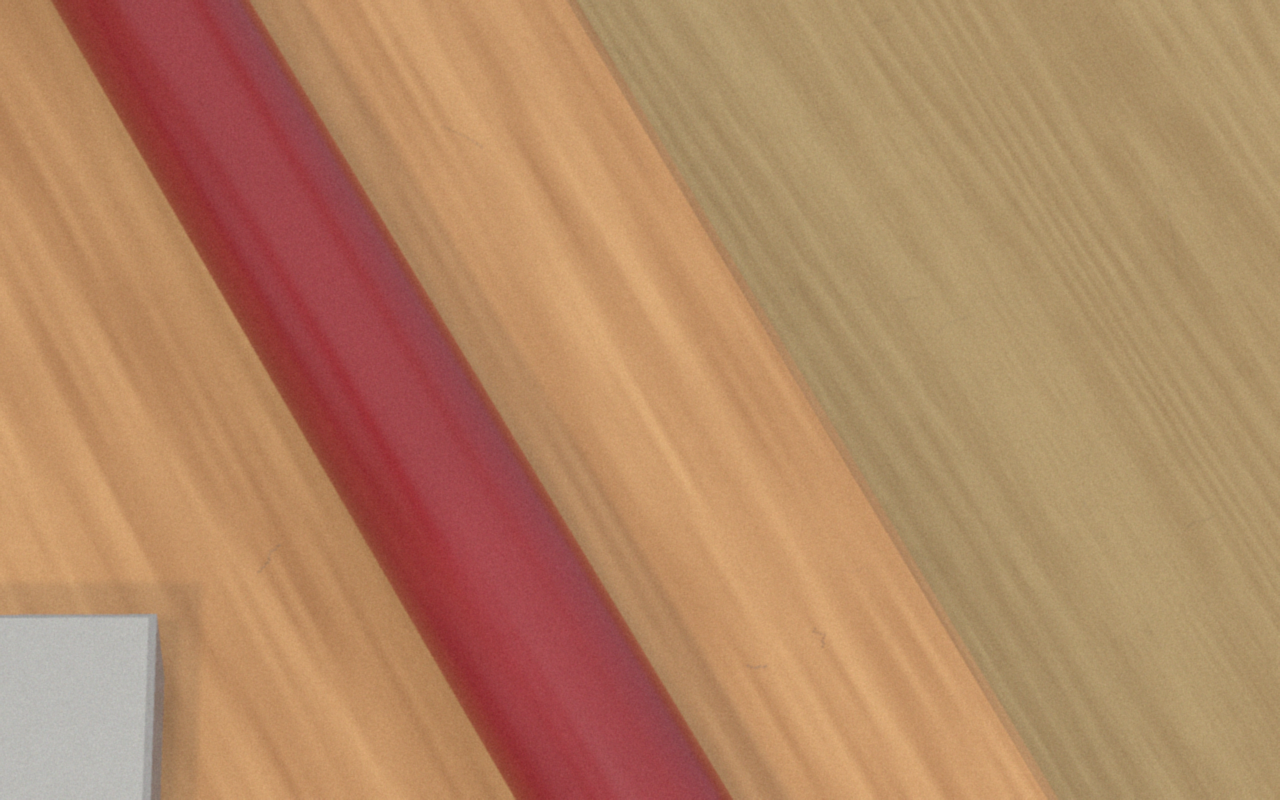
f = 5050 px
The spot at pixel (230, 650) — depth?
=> around 27.0 inches
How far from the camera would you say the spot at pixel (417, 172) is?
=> around 28.6 inches
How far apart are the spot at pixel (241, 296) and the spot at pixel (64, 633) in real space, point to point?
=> around 2.3 inches
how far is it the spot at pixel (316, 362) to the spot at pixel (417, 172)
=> around 2.1 inches
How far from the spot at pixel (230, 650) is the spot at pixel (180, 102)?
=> around 3.1 inches
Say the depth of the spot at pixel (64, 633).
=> around 26.1 inches
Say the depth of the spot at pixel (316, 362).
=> around 26.9 inches
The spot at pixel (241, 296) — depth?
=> around 27.3 inches
